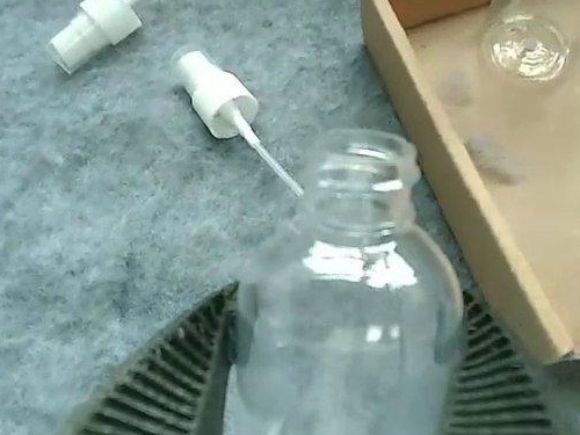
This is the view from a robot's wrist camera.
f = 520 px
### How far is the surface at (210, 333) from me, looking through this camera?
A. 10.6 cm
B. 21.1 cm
A

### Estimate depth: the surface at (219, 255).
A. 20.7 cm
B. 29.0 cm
A

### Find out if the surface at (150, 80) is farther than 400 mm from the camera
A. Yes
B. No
B

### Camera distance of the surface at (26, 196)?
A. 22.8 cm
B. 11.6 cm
A

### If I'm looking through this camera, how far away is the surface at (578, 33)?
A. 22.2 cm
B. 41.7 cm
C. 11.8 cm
A

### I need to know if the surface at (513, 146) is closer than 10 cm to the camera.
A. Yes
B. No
B

